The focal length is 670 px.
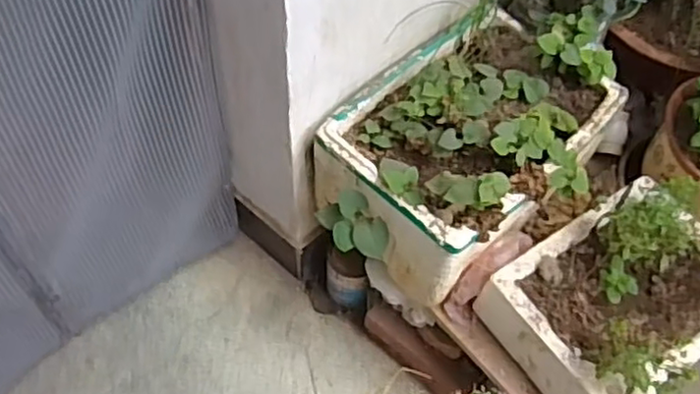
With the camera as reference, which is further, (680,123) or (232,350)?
(232,350)

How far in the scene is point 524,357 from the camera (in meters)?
1.120

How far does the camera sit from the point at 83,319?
4.515 ft

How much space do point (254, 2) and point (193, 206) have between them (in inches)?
22.09

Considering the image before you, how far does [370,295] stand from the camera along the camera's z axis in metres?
1.381

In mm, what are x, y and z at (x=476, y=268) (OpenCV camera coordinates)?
(208, 119, 1144)

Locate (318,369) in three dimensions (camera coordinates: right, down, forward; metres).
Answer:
(-0.069, 0.361, 1.408)

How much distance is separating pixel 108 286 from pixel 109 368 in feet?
0.581

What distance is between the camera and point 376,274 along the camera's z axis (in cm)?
129.1

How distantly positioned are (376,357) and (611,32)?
81.5 centimetres

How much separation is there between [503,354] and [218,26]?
71.4cm

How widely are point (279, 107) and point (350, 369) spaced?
626mm

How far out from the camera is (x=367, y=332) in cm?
145.6

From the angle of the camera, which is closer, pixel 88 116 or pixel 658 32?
pixel 88 116

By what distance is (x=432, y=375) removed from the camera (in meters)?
1.357

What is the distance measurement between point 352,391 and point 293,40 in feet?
2.515

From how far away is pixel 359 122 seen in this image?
112.7 cm

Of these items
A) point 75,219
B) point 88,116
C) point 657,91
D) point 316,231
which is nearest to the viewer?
point 88,116

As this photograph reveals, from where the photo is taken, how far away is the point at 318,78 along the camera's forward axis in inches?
41.86

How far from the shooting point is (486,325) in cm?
116.7

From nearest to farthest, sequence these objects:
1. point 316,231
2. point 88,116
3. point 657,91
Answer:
point 88,116 < point 316,231 < point 657,91

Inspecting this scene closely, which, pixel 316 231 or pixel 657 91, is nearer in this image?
pixel 316 231

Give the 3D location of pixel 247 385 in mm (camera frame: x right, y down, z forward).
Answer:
(-215, 392, 1385)
